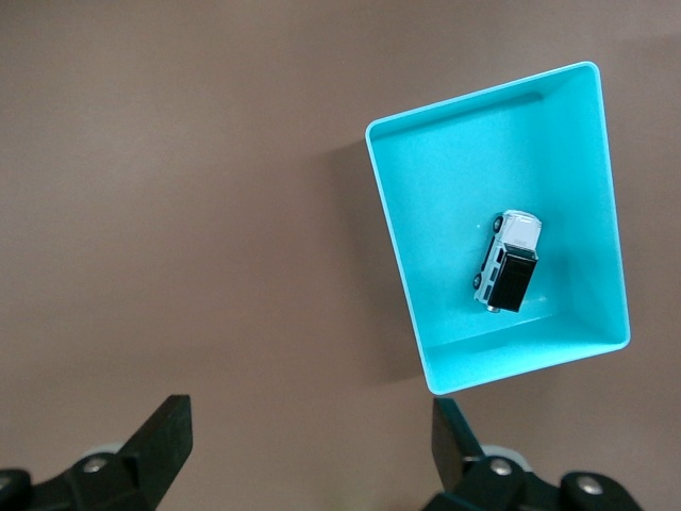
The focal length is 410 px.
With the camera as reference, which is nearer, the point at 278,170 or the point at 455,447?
the point at 455,447

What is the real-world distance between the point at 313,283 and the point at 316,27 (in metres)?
0.317

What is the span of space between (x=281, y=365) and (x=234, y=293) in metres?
0.123

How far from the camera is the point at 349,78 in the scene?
0.499 metres

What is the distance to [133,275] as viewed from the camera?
55.0 cm

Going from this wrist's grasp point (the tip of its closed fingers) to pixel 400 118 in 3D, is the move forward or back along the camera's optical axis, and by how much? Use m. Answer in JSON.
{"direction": "forward", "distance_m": 0.260}

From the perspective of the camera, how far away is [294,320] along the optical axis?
0.568 meters

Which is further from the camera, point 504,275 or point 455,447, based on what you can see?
point 504,275

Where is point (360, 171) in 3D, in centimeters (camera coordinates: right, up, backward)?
(2.2, 10.9, -52.5)

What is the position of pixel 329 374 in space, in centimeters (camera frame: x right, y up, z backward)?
(-1.9, -16.7, -58.7)

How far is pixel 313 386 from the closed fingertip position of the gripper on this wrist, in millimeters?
447

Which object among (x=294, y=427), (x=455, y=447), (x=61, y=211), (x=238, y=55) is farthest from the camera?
(x=294, y=427)

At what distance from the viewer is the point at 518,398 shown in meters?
0.601

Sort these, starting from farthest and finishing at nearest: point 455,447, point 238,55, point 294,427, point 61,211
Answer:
point 294,427 > point 61,211 > point 238,55 > point 455,447

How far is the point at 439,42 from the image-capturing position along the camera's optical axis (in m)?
0.492

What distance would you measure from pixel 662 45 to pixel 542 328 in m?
0.378

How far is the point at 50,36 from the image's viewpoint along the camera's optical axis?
0.484 m

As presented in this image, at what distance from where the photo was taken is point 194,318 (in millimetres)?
565

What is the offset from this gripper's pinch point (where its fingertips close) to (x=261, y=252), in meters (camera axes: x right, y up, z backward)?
(-0.097, 0.066, -0.382)

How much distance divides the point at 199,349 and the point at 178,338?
33 millimetres

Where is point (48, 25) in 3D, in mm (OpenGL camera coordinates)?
(-347, 273, -481)

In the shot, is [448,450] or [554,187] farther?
[554,187]

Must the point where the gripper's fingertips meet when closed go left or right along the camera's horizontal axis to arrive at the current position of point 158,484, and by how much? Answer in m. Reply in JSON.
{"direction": "left", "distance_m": 0.045}

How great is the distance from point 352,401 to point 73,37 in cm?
58.8

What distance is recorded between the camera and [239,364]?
581 millimetres

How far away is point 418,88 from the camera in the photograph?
50.3cm

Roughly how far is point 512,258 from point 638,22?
0.319 metres
